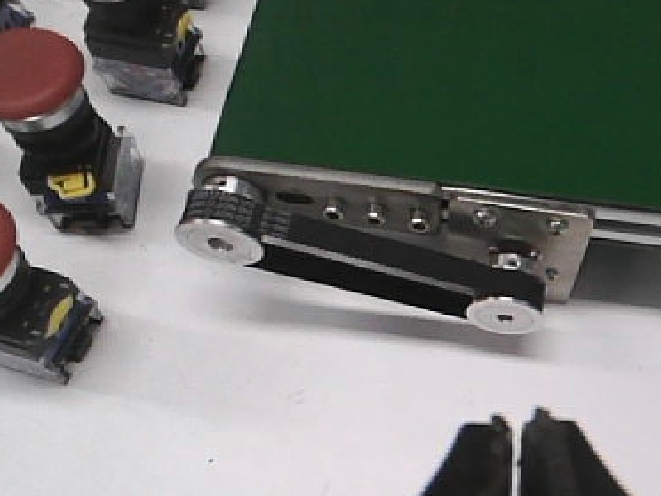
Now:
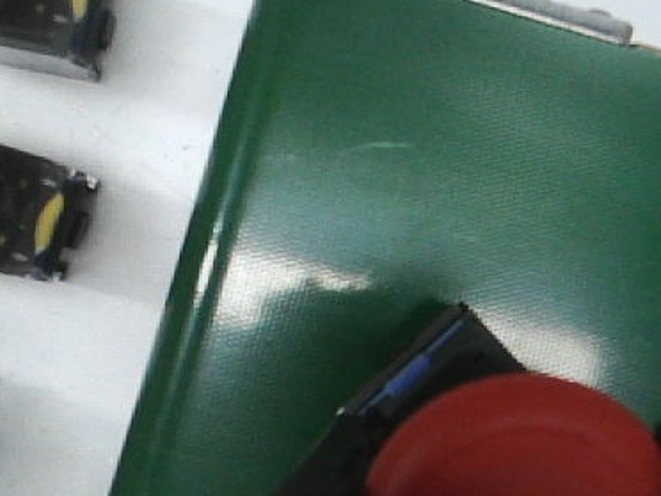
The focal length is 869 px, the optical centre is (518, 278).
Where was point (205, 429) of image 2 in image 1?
[278, 42]
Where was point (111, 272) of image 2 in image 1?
[213, 100]
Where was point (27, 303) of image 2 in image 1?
[162, 119]
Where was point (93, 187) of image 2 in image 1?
[202, 55]
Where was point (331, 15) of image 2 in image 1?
out of view
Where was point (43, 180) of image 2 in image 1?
[180, 4]
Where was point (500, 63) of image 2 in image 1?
out of view
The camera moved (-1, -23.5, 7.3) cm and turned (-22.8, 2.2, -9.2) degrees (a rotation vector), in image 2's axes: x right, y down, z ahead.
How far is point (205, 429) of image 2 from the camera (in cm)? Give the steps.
Match in image 1: (278, 42)
Lens distortion: small
Corrected for the turn = (278, 42) rotated by (22.8, -2.2, 9.2) degrees = (263, -458)
Shift in y = -458 - 429 = -887 px
Pixels from centre = -458 - 278 = -736 px
Depth = (focal length · move down - pixels from centre · move ahead) / shift = (869 · (-23.5) - (-736) · 7.3) / (-887) = (-20421.5 - (-5372.8)) / (-887) = -15048.7 / (-887) = 17.0 cm
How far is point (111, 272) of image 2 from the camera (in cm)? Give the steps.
Match in image 1: (213, 100)
Lens distortion: small
Corrected for the turn = (213, 100) rotated by (22.8, -2.2, 9.2) degrees = (180, -387)
Shift in y = -387 - 272 = -659 px
Pixels from centre = -387 - 278 = -665 px
Depth = (focal length · move down - pixels from centre · move ahead) / shift = (869 · (-23.5) - (-665) · 7.3) / (-659) = (-20421.5 - (-4854.5)) / (-659) = -15567 / (-659) = 23.6 cm
